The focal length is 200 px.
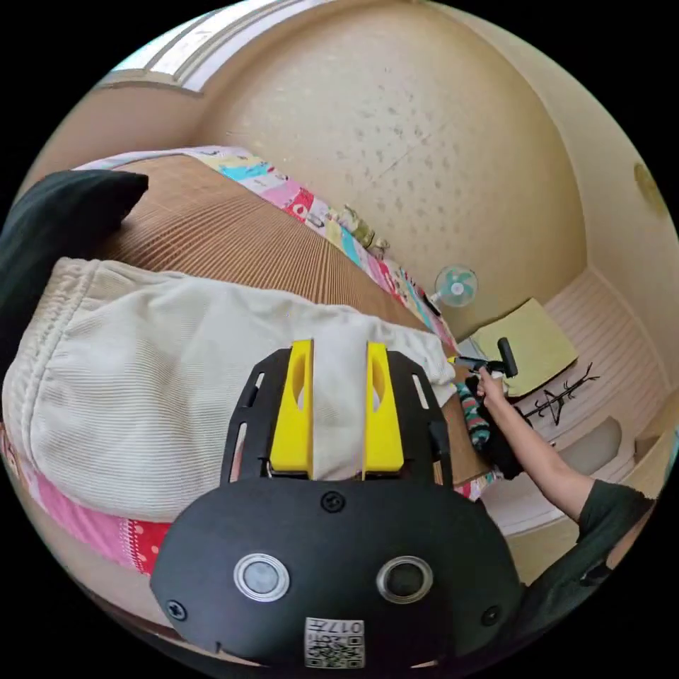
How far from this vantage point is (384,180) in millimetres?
1209

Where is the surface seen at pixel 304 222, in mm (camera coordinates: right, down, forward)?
(-174, -581, 825)

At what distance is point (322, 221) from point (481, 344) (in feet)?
7.72

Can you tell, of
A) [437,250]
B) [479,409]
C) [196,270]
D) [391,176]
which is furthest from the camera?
[437,250]

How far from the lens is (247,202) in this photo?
578 mm

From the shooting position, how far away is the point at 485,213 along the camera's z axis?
4.274 ft

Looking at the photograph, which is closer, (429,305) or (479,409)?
(479,409)

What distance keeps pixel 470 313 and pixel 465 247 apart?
890 mm

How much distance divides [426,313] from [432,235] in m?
0.77

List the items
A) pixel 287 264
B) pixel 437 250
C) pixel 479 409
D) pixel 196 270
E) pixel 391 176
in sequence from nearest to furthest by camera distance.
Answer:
1. pixel 196 270
2. pixel 287 264
3. pixel 479 409
4. pixel 391 176
5. pixel 437 250

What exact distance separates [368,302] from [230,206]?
61.1 cm

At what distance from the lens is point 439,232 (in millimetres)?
1499

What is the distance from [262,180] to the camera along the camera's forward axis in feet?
2.73

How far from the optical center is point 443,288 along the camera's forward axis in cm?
165.0

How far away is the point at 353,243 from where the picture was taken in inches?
47.55

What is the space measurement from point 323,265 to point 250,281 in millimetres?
340

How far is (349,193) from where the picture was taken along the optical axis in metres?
1.30

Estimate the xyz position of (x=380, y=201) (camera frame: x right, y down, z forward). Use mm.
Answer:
(311, -1164, 1340)

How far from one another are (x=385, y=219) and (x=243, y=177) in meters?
1.16

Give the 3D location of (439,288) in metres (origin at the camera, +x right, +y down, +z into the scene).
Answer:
(0.908, -0.530, 1.679)

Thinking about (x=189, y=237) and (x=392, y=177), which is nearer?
(x=189, y=237)

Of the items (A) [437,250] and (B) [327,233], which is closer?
(B) [327,233]

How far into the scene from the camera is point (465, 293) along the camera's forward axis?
5.096ft
